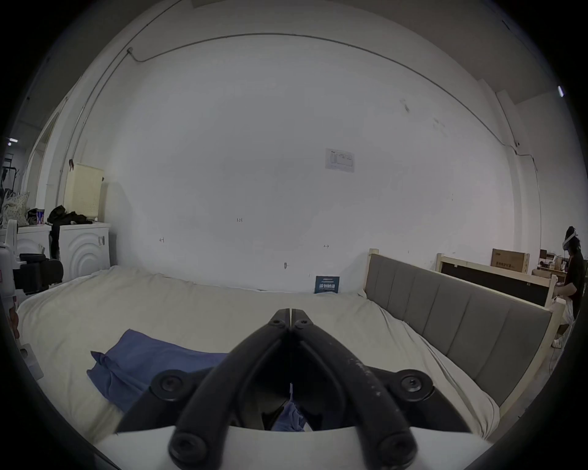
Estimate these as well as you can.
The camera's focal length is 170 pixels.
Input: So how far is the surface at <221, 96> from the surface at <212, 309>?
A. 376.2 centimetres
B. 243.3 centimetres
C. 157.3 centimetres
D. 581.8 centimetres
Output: C.
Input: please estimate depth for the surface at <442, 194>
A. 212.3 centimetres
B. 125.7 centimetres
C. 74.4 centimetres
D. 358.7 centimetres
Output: B.
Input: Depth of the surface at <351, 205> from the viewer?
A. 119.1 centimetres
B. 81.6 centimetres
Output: A.
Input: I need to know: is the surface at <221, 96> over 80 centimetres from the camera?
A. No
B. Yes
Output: B.
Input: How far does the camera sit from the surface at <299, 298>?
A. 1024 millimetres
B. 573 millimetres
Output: A.
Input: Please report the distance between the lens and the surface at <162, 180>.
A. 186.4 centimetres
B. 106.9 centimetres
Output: B.
